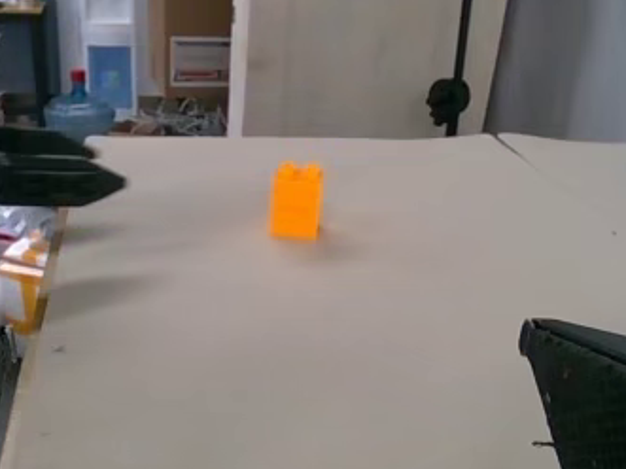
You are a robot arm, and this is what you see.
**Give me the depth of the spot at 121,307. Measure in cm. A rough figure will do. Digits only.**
37

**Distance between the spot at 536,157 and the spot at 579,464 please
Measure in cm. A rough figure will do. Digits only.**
67

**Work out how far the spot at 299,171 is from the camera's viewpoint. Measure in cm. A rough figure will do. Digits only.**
49

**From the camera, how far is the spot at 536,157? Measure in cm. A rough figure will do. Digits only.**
73

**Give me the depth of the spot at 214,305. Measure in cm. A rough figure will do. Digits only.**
39

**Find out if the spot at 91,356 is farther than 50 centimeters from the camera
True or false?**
false

